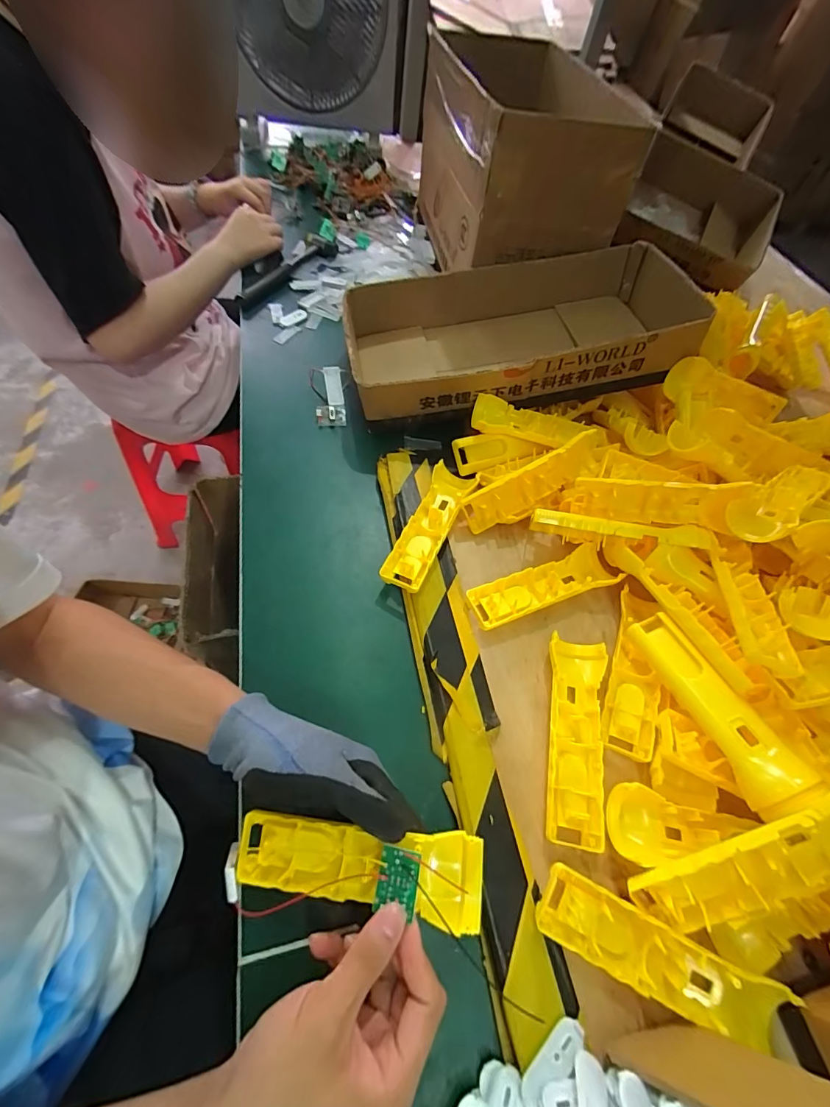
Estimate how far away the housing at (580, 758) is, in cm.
34.9
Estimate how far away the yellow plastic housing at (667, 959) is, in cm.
27.7
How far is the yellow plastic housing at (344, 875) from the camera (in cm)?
27.5
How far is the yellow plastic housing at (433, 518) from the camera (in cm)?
44.9
